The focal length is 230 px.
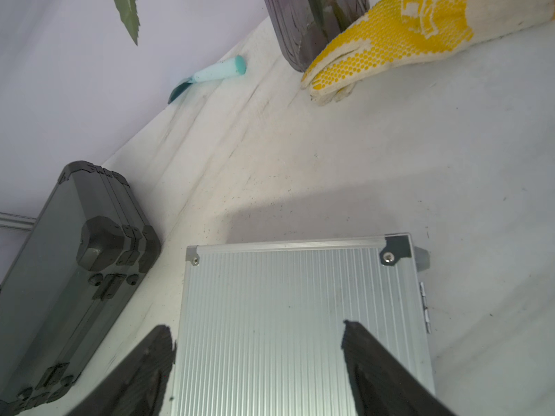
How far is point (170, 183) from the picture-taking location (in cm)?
39.0

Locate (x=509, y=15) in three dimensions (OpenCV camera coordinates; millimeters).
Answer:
(199, -155, 219)

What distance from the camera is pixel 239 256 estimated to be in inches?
8.61

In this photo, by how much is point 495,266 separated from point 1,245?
40.68 inches

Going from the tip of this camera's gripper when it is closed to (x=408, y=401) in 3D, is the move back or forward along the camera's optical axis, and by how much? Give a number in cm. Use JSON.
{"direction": "back", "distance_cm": 3.3}

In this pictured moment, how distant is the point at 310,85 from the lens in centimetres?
26.3

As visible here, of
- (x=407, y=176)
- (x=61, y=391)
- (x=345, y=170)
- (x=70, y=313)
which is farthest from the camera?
(x=61, y=391)

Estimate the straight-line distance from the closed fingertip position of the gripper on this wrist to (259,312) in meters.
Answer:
0.11

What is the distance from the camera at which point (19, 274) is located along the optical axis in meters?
0.36

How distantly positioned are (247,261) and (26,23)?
456 millimetres

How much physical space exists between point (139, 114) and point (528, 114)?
0.57 metres

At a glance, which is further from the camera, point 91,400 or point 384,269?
point 384,269

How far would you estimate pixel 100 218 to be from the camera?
0.29m

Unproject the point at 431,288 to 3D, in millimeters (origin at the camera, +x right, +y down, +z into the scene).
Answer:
(123, 61, 204)

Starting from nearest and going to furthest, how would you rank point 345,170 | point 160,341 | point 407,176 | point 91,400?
point 91,400 < point 160,341 < point 407,176 < point 345,170

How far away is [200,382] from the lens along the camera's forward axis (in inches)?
8.10

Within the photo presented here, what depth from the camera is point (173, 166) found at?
396mm

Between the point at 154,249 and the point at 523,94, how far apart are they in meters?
0.43

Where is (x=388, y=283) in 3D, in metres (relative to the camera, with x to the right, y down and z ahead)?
(0.073, 0.047, 0.165)

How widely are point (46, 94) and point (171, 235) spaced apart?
0.35m

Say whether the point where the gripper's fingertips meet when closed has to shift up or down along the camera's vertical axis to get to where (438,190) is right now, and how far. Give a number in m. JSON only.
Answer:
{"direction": "up", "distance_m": 0.063}

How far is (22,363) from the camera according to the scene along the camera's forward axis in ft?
0.95

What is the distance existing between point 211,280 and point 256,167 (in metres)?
0.15

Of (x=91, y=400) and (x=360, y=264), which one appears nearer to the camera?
(x=91, y=400)

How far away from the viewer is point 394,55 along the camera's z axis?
22.8cm

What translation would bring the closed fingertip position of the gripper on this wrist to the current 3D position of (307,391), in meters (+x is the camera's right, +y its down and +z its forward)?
(0.029, 0.072, 0.073)

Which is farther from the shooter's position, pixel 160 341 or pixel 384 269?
pixel 384 269
